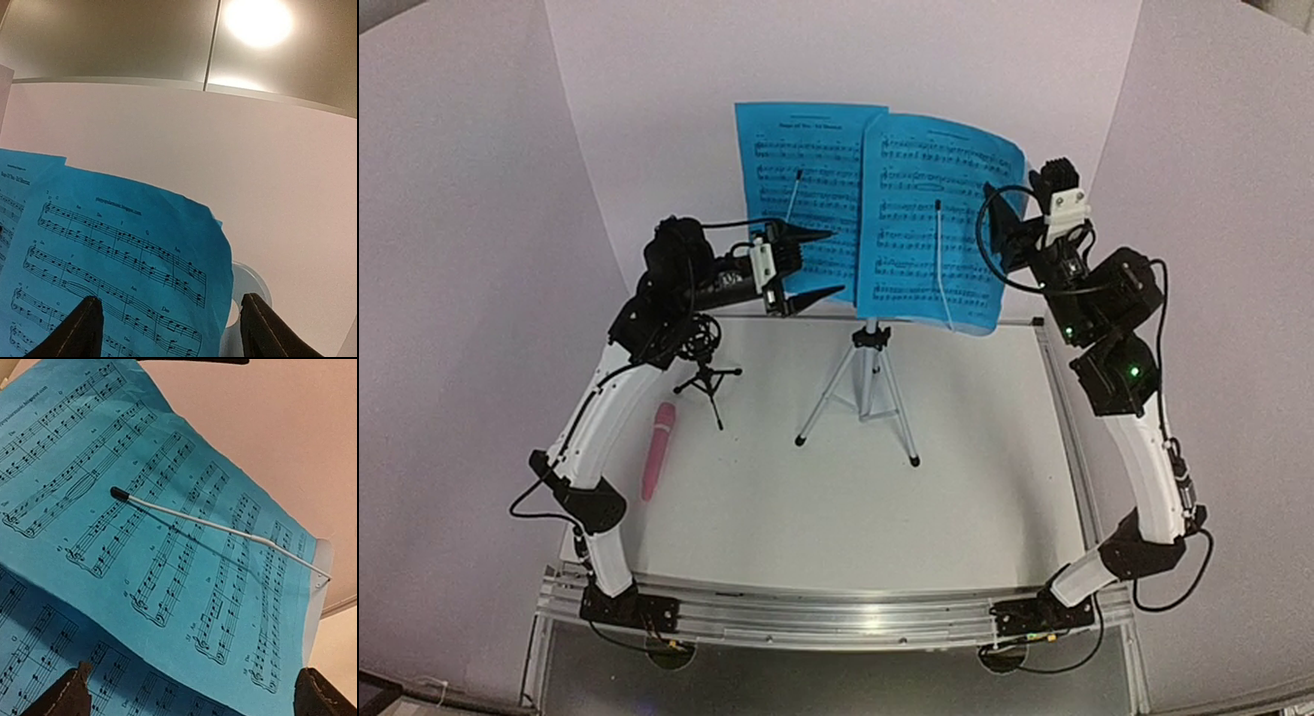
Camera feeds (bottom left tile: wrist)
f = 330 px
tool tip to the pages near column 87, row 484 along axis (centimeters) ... 14.0
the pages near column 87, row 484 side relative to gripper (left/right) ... left
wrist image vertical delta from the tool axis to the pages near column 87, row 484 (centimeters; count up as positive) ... 1.6
